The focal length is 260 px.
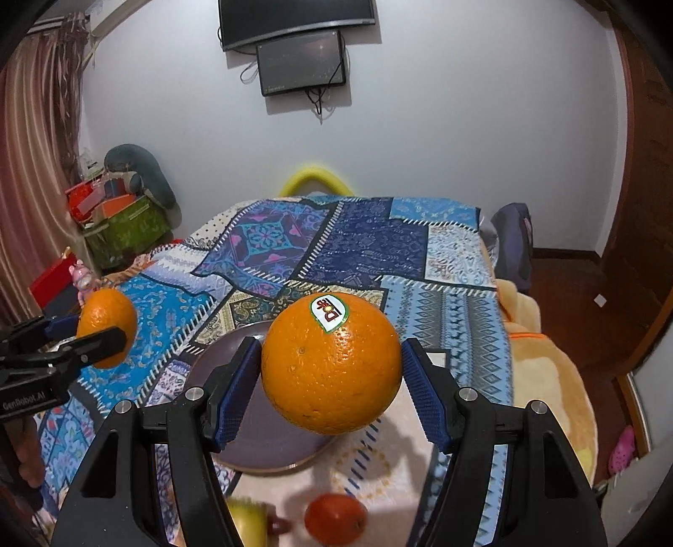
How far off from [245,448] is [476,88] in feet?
4.792

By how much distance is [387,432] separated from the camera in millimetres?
212

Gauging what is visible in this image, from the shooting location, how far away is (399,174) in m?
1.182

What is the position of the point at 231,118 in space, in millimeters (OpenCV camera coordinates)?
(-504, -822, 1086)

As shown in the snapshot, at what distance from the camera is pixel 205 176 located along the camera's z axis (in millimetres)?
1285

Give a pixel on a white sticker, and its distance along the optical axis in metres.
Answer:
(329,313), 0.100 metres

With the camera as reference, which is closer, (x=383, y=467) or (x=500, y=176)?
(x=383, y=467)

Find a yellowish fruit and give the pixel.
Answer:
(247,519)

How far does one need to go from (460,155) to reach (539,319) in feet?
3.347

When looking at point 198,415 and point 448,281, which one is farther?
point 448,281

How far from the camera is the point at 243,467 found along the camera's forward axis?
174 millimetres

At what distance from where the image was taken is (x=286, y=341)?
0.098 m

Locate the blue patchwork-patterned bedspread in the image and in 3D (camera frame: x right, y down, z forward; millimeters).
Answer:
(358, 248), at (51, -54, 464)

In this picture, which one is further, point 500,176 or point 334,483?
point 500,176

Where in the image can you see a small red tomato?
(335, 517)

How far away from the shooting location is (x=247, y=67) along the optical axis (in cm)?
91.3

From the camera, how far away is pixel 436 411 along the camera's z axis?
0.065 meters

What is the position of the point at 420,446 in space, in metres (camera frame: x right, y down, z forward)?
(0.085, 0.156, 0.196)

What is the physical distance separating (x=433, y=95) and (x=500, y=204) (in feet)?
2.257

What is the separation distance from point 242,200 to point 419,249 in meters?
1.195

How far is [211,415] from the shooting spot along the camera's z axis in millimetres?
62
